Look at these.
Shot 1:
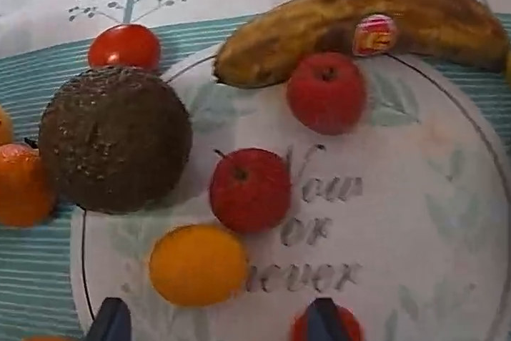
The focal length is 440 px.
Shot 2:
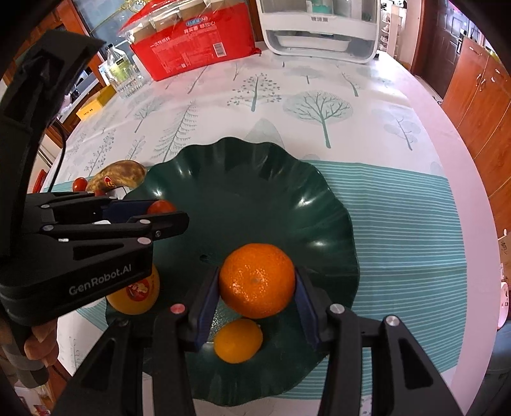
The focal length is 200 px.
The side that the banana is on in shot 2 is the left.
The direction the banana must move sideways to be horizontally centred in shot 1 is left.
